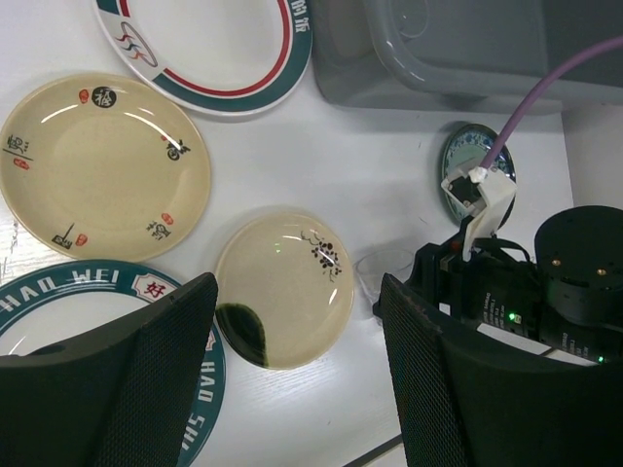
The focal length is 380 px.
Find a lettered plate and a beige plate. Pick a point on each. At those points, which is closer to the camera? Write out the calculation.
Lettered plate: at (224, 57), depth ≈ 35.9 cm
Beige plate: at (104, 162), depth ≈ 30.8 cm
Comparison: 30.8 < 35.9
Closer to the camera: beige plate
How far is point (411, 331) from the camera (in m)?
0.10
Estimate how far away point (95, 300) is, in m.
0.30
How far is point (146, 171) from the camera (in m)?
0.32
